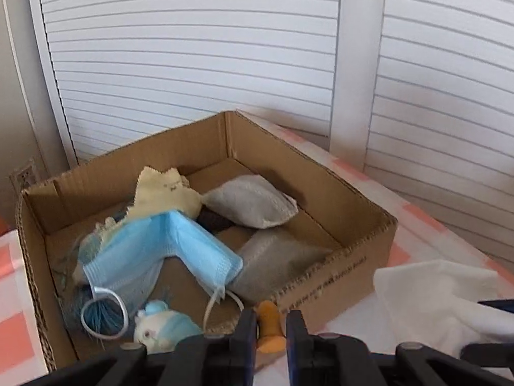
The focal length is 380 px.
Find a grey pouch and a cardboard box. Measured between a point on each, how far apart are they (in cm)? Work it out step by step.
Grey pouch: at (250, 201), depth: about 33.1 cm
Cardboard box: at (224, 146), depth: about 44.7 cm
Gap across the image: about 8.4 cm
Depth gap = 44.7 - 33.1 = 11.6 cm
Distance = sqrt(gap across the image^2 + depth gap^2) = sqrt(8.4^2 + 11.6^2) = 14.3 cm
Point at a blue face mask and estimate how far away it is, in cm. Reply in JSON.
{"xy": [122, 275], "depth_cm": 26.1}
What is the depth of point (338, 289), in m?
0.263
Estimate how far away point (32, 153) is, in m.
0.870
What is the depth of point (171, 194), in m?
0.317
